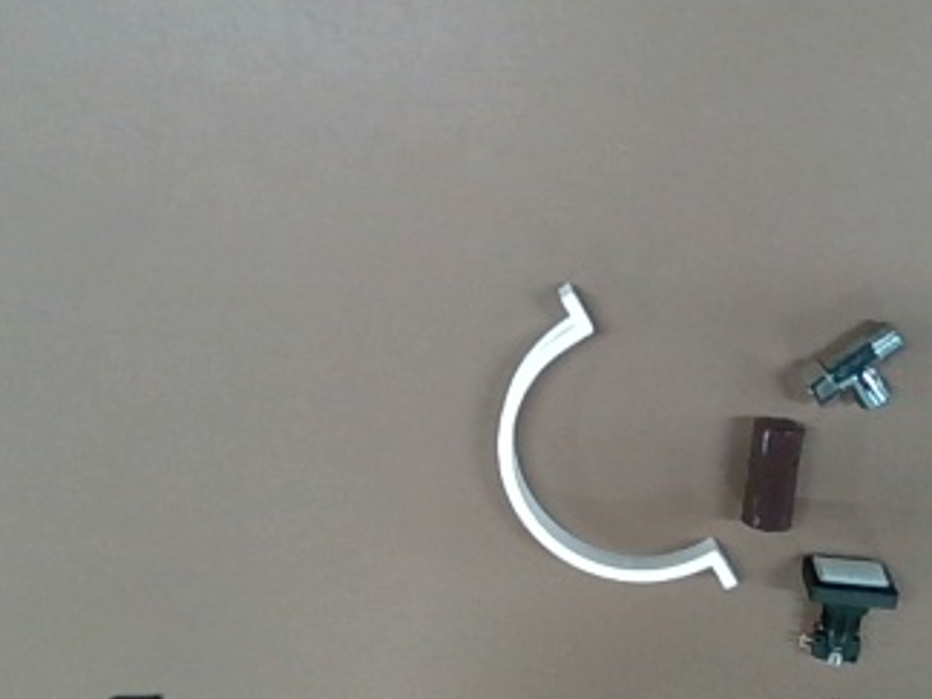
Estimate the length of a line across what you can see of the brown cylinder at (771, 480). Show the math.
Real size ~ 6.6 cm
Edges: (766, 531), (779, 417)
Apparent size = sqrt((779 - 766)**2 + (531 - 417)**2) = 115 px
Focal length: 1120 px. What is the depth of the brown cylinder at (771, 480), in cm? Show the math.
Distance = focal length * real size / apparent size = 1120 * 6.6 / 115 = 64.3 cm
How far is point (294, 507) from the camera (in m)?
0.67
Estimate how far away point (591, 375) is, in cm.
64.8
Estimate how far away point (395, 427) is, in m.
0.66
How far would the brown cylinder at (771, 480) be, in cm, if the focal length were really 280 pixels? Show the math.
Distance = focal length * real size / apparent size = 280 * 6.6 / 115 = 16.1 cm
